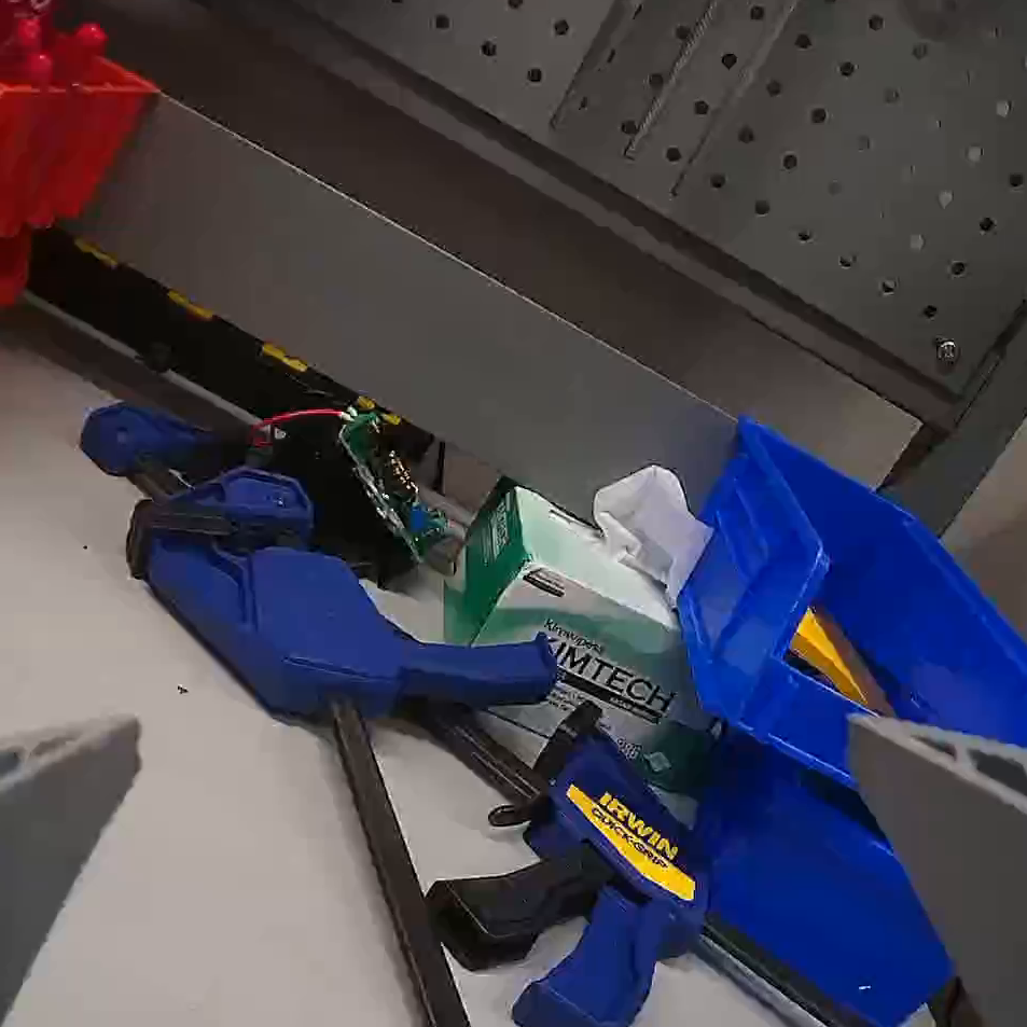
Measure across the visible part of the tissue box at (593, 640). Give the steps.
Physical size ≈ 8.6 cm
Opposite edges: (540, 738), (633, 568)
Apparent size = sqrt((633 - 540)^2 + (738 - 568)^2) = 194 px
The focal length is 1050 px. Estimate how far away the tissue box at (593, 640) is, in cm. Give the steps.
Depth = focal length * physical size / apparent size = 1050 * 8.6 / 194 = 46.5 cm
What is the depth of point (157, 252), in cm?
50.2
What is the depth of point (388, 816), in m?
0.34
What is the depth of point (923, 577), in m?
0.46
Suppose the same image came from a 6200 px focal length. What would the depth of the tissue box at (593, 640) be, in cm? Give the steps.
Depth = focal length * physical size / apparent size = 6200 * 8.6 / 194 = 274.8 cm
